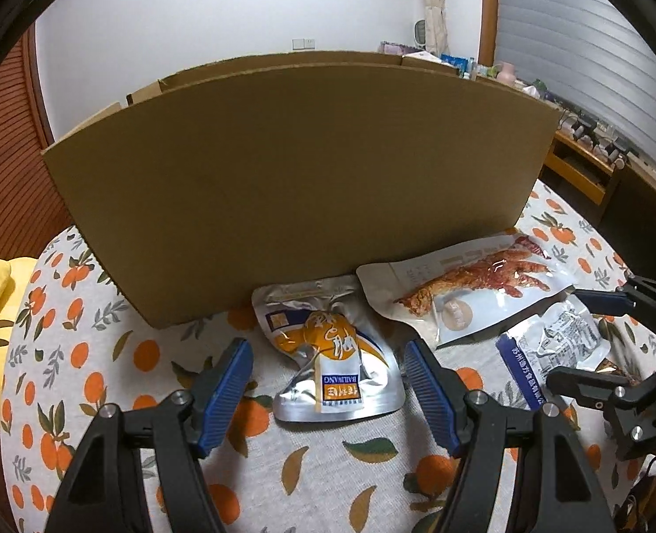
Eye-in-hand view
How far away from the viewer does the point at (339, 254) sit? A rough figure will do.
150 millimeters
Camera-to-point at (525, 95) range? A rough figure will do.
103 millimeters
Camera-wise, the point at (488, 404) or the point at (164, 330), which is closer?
the point at (488, 404)
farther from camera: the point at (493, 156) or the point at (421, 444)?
the point at (493, 156)
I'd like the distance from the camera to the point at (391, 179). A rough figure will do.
122 millimeters
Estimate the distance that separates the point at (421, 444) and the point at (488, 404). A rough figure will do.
53 millimeters
